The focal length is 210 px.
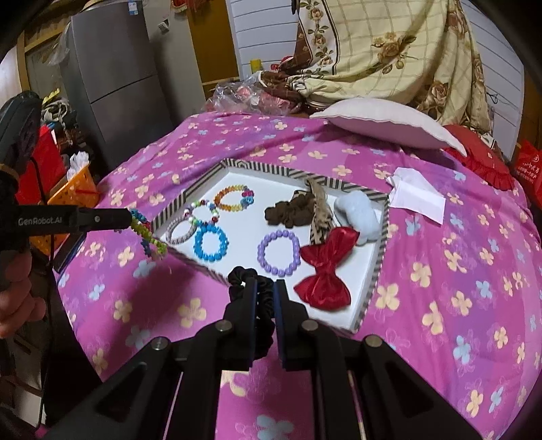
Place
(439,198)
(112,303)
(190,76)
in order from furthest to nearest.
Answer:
(190,76)
(439,198)
(112,303)

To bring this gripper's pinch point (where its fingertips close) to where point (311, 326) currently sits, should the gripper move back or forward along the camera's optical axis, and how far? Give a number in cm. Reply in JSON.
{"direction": "back", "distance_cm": 5.4}

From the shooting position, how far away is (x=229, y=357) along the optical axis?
6.7 cm

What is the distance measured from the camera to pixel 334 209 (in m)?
0.310

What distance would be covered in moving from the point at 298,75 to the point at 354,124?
1.823 feet

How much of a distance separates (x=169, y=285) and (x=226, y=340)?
22.9 centimetres

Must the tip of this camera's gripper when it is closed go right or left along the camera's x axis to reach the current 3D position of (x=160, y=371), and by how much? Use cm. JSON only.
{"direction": "left", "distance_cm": 3.5}

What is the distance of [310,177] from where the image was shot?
343 mm

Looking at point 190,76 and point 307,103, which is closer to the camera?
point 307,103

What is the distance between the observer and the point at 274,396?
16.0 centimetres

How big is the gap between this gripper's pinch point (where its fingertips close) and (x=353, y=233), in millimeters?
150

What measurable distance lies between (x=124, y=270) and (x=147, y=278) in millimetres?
59

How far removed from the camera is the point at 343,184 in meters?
0.318

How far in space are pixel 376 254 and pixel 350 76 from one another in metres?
0.862

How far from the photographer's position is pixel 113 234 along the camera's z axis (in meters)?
0.362

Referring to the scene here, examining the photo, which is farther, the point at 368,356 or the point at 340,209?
the point at 340,209

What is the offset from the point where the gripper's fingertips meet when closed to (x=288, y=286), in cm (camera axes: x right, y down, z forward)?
(3.1, 3.1, 11.6)

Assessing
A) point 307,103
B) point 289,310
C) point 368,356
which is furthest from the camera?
point 307,103

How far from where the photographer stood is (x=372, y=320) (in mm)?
197

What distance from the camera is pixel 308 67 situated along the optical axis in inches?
30.20

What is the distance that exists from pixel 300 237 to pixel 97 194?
0.589 meters

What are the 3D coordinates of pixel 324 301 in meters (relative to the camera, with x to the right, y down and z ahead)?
(0.068, 0.076, 0.208)

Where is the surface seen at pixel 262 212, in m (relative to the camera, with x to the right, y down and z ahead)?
(0.000, -0.032, 0.341)

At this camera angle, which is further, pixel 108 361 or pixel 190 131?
pixel 190 131

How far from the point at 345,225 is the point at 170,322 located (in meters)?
0.275

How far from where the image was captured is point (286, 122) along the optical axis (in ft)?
2.040

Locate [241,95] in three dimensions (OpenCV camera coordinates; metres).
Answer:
(-0.101, -0.665, 0.855)
